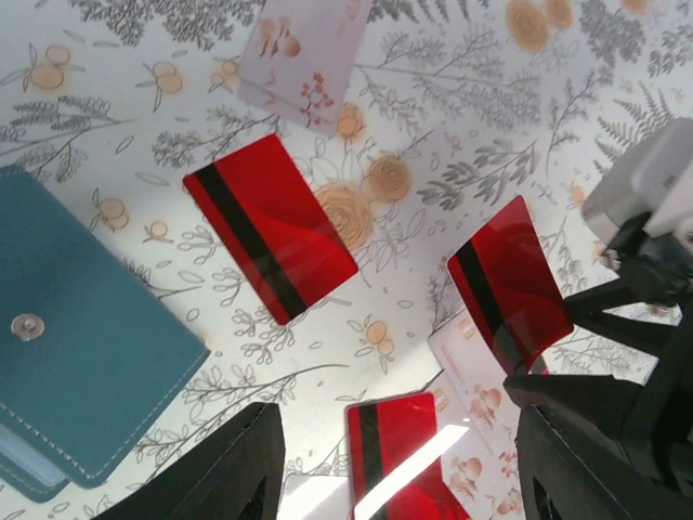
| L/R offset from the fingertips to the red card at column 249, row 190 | 7.6 cm to the left |
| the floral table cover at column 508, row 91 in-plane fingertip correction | 7.4 cm to the right, 3.9 cm up |
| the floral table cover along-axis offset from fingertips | 27.4 cm |
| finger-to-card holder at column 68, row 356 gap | 12.8 cm |
